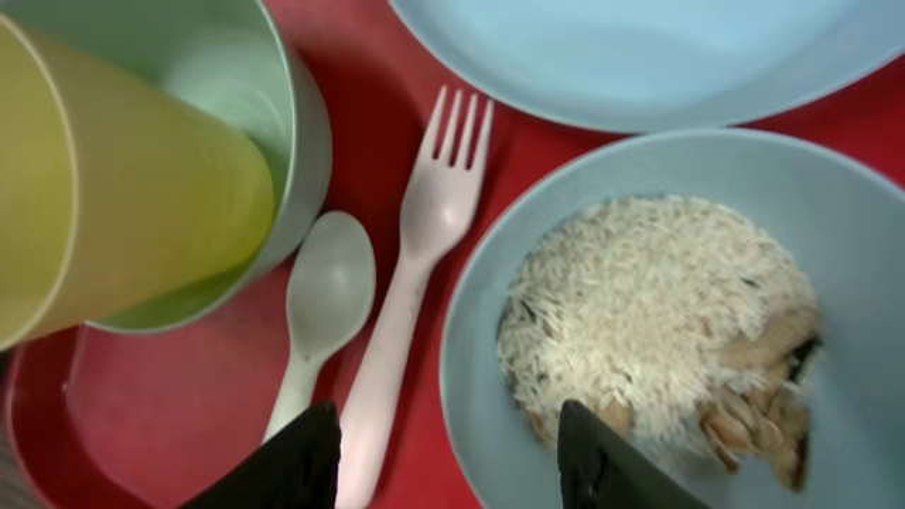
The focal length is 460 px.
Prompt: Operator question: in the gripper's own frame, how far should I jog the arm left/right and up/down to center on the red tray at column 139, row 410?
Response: To line the gripper up with the red tray at column 139, row 410 in its own frame, it should move 5.4 inches to the left and 3.0 inches down.

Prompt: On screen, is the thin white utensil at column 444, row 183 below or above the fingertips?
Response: The thin white utensil at column 444, row 183 appears above the fingertips in the image.

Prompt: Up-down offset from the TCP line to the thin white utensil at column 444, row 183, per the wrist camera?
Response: Should be 1.1 inches up.

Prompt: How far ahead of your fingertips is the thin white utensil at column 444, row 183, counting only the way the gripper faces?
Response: About 3.1 inches, forward only.

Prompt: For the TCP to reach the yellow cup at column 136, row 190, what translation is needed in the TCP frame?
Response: 2.7 inches to the left, 1.7 inches up and 1.0 inches forward in the gripper frame.

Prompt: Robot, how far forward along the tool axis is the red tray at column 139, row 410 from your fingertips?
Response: I'd say 3.2 inches.

